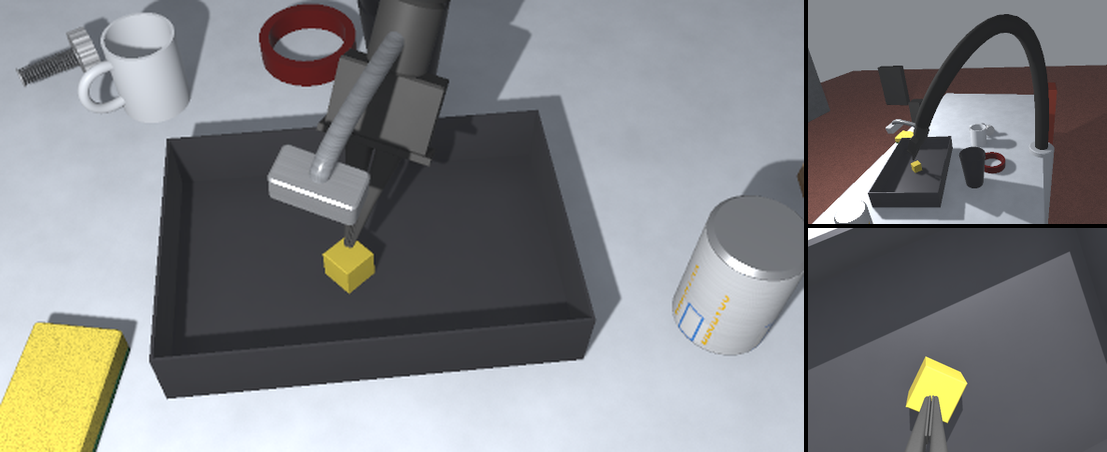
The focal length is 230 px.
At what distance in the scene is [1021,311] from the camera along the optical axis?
169 mm

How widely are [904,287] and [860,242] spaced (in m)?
0.044

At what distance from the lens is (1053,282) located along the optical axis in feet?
0.557

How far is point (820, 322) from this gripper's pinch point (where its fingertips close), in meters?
0.093

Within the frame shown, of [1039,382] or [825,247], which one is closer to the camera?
[825,247]

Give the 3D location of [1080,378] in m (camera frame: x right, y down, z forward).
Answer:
(0.100, 0.031, 0.184)

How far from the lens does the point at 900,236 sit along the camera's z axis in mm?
130

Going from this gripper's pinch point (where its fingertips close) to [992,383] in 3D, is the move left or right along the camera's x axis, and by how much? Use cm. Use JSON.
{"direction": "right", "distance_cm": 4.0}

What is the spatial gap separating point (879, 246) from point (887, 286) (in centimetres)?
2.9

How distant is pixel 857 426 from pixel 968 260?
143 millimetres

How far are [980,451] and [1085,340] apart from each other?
0.122m

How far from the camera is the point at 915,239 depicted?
14.9cm

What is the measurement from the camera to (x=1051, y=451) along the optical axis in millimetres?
189

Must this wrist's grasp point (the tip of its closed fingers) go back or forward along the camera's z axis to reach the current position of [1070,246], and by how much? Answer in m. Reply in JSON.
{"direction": "forward", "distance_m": 0.048}

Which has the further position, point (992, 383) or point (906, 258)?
point (992, 383)

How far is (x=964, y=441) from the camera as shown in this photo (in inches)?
6.93

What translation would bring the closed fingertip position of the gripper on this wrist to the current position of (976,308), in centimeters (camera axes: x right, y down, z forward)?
(2.7, -5.5, 4.4)

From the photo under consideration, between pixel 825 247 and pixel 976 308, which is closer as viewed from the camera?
pixel 825 247

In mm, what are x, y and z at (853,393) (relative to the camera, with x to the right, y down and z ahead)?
(-73, 38, 159)

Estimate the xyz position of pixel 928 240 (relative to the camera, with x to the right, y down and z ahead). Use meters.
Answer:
(-0.019, -0.067, 0.153)

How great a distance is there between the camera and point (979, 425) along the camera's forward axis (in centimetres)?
17.6

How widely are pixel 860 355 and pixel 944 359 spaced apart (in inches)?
2.30

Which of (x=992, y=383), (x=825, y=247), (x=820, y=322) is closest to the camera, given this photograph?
(x=825, y=247)

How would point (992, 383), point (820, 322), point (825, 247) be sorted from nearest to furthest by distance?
point (825, 247), point (820, 322), point (992, 383)

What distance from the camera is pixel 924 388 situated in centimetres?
13.7

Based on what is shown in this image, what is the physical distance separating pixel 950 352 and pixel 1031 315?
6.7 cm

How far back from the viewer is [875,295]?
0.502ft
